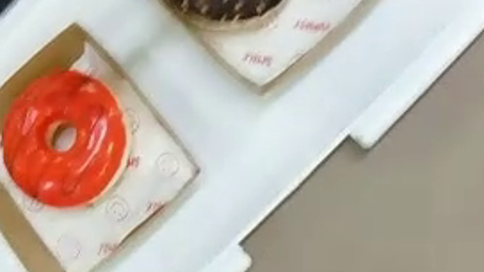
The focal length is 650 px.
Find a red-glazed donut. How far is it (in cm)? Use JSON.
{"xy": [63, 102], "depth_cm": 41.8}
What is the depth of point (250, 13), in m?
0.408
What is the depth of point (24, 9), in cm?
47.5
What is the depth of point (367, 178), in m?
0.410
